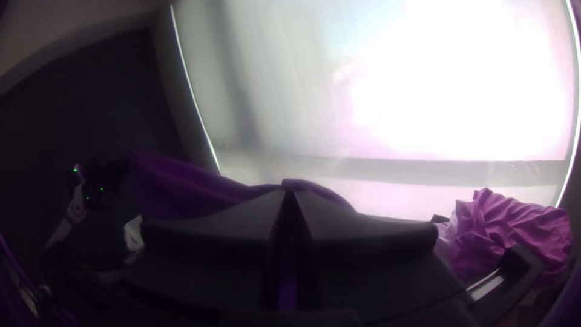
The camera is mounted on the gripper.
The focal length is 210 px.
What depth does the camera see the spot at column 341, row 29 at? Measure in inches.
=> about 22in
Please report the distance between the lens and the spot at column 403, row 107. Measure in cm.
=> about 53cm
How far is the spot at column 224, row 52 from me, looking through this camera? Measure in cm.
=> about 90cm
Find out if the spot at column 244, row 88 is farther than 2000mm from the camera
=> no
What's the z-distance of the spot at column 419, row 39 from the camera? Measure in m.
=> about 0.43m
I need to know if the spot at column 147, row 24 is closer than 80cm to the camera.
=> no
